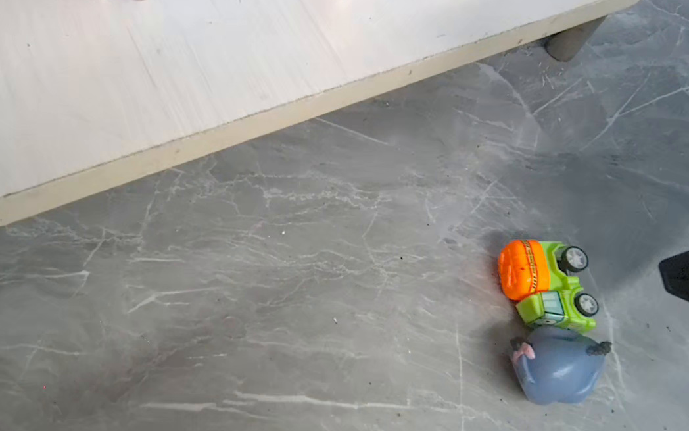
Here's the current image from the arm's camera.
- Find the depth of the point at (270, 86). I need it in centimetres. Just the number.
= 19.9
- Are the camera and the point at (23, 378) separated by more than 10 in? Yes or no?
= no
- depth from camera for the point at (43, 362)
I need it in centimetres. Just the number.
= 18.6
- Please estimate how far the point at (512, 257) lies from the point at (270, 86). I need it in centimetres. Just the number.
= 15.2
